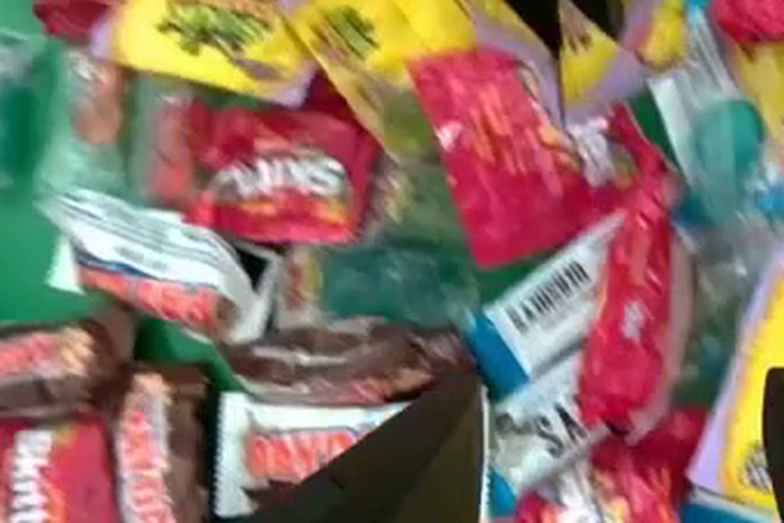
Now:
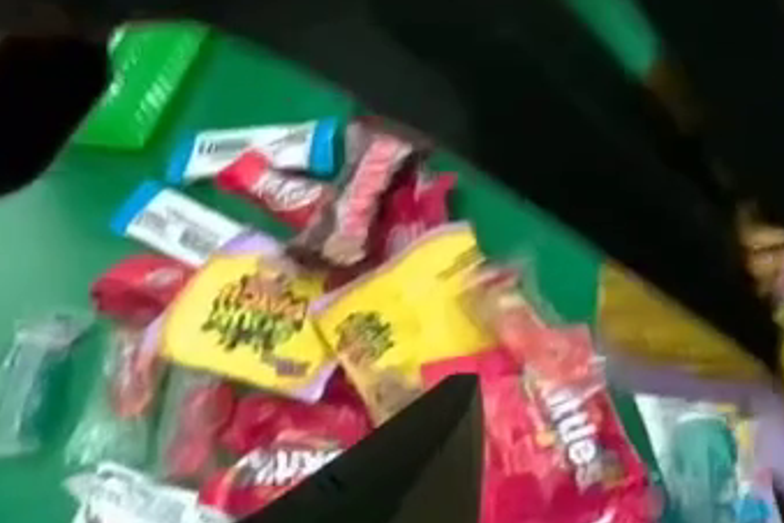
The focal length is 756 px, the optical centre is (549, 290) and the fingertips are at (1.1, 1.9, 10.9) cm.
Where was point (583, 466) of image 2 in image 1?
[594, 163]
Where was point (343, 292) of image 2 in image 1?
out of view
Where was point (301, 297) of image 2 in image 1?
out of view
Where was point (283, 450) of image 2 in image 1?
[264, 160]
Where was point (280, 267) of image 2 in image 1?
out of view
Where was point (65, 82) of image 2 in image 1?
out of view
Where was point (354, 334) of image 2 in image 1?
[332, 33]
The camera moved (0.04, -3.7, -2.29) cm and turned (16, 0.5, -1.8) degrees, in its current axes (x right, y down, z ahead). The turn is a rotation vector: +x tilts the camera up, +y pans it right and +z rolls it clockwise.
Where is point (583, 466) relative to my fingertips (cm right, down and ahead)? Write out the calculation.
Match in image 1: (594, 163)
Lens distortion: small
Without the rotation = (594, 163) rotated by (-16, -0.5, 1.8) degrees = (588, 377)
Parallax in y = 377 − 466 = -89 px
Pixels from centre = 377 − 290 = 87 px
Depth = (focal length × move down − pixels from centre × move ahead) / parallax = (756 × (-3.7) − 87 × (-2.29)) / (-89) = (-2797.2 − (-199.23)) / (-89) = -2597.97 / (-89) = 29.2 cm
Right of the camera = (x − centre x) × depth / focal length = (583 − 549) × 29.2 / 756 = 1.3 cm
Down from the camera = (y − centre y) × depth / focal length = (466 − 290) × 29.2 / 756 = 6.8 cm
Offset = (right, down, depth) − fingertips = (1.3, 6.8, 29.2) − (1.1, 1.9, 10.9) = (0.2, 4.9, 18.3) cm
Between the fingers? no
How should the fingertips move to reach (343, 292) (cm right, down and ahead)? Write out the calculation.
Match in image 1: out of view, so can't triangulate
Estimated depth ≈ 33.5 cm
Right of the camera = (x − centre x) × depth / focal length = (343 − 549) × 33.5 / 756 = -9.1 cm
Down from the camera = (y − centre y) × depth / focal length = (292 − 290) × 33.5 / 756 = 0.1 cm
Offset = (right, down, depth) − fingertips = (-9.1, 0.1, 33.5) − (1.1, 1.9, 10.9) = (-10.2, -1.8, 22.6) cm
Between the fingers? no
